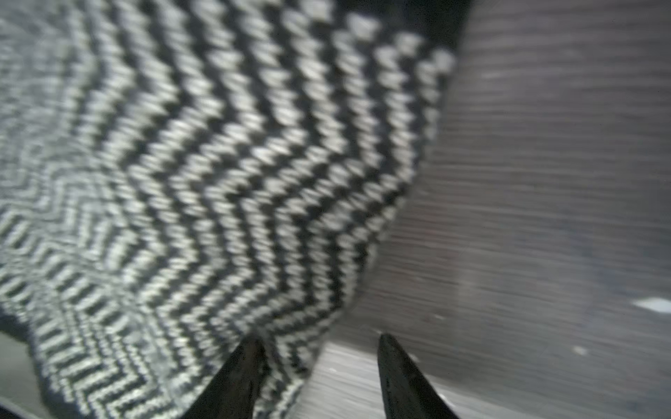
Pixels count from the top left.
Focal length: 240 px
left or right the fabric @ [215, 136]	Left.
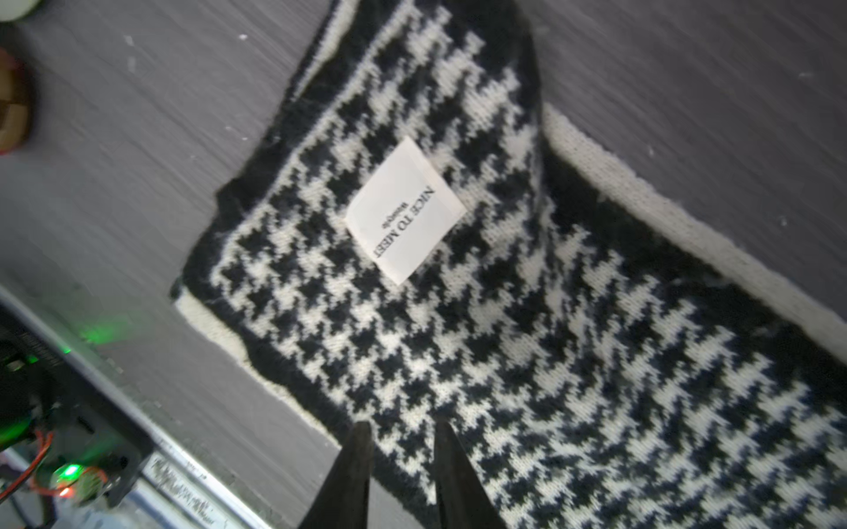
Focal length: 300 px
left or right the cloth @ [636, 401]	Right.
